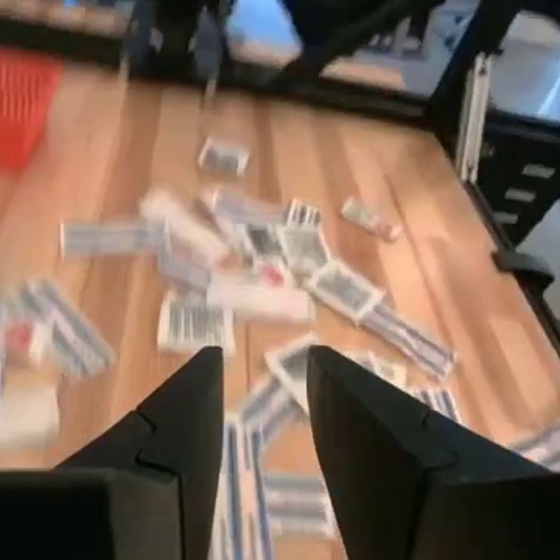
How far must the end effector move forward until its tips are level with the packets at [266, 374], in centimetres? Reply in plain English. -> Measured along the approach axis, the fingertips are short of the packets at [266, 374] by 21.8cm.
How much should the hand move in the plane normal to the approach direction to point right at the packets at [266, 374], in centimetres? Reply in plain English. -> In the tool frame, pointing the fingers straight at the packets at [266, 374] calls for a shift of 2.0cm right and 12.6cm down.
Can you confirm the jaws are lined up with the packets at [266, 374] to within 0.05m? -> no
